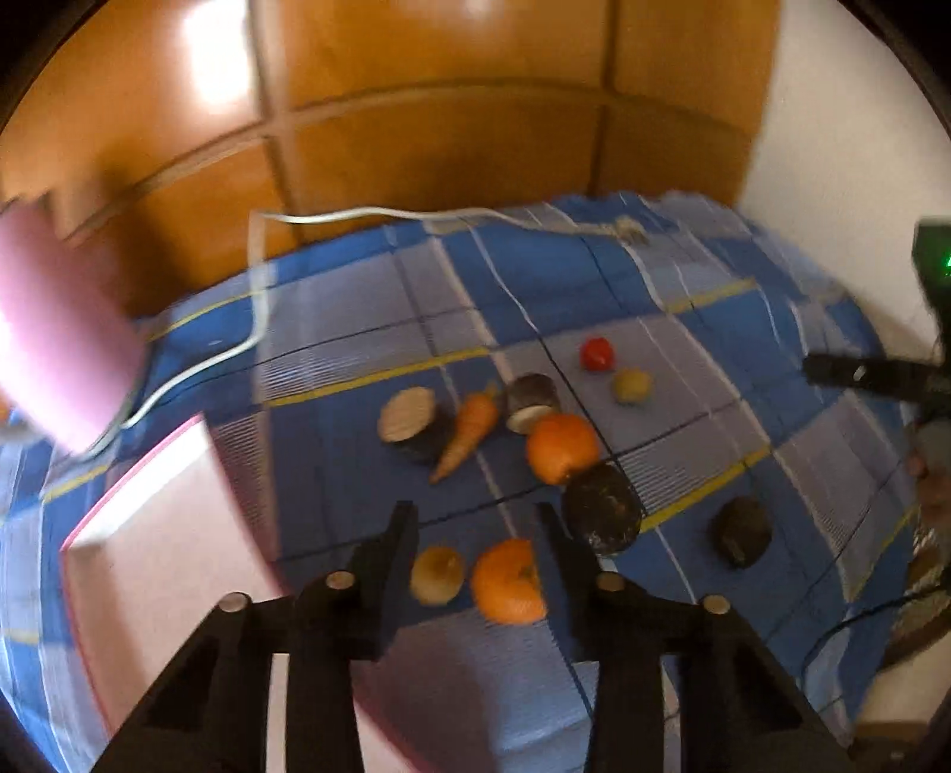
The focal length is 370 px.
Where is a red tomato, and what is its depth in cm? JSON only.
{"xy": [595, 354], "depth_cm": 23.9}
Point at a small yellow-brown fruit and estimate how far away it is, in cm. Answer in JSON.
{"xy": [438, 573], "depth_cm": 15.6}
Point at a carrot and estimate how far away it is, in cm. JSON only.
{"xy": [466, 434], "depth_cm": 20.8}
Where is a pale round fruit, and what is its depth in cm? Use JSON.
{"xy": [631, 385], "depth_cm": 22.5}
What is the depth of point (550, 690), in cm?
13.6
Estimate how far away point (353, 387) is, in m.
0.24
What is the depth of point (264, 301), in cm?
29.3
